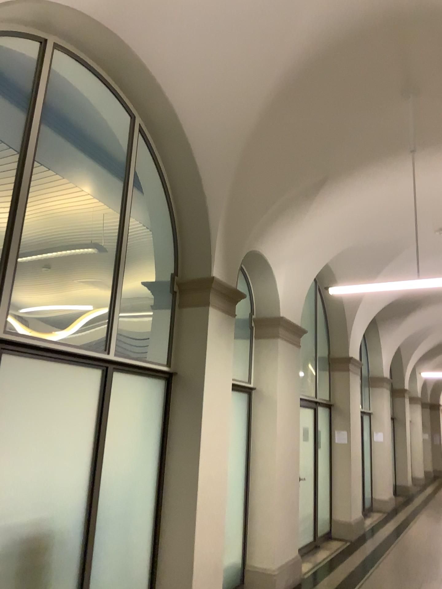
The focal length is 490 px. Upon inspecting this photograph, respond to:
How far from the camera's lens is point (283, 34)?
3.65 metres

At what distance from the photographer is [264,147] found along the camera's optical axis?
176 inches

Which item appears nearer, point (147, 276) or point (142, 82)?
point (142, 82)

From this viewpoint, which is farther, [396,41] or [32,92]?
[396,41]

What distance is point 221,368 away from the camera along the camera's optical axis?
179 inches

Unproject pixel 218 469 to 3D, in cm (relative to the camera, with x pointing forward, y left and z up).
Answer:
(437, 1, -162)

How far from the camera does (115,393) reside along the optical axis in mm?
3717

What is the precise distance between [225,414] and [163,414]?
2.00ft

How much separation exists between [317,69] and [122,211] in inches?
77.2

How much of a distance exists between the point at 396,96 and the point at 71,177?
9.72ft

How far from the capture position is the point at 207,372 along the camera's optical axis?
4336 millimetres

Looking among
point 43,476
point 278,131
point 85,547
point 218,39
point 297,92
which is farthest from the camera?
point 278,131

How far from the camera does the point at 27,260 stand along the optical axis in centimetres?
302

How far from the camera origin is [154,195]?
4539 millimetres

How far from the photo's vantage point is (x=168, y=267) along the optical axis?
478 cm

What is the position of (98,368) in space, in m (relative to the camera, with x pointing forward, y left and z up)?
(3.57, 0.88, -0.58)

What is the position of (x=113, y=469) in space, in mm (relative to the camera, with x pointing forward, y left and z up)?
(3615, 792, -1339)

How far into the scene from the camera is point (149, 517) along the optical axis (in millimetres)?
3986

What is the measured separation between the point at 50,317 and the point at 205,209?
1870 millimetres

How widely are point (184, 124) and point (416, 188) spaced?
6.92ft

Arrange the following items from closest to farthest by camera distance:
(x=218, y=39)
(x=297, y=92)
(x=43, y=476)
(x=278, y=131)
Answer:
1. (x=43, y=476)
2. (x=218, y=39)
3. (x=297, y=92)
4. (x=278, y=131)

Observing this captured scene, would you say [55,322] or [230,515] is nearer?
[55,322]

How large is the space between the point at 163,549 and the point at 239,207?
3.06 meters
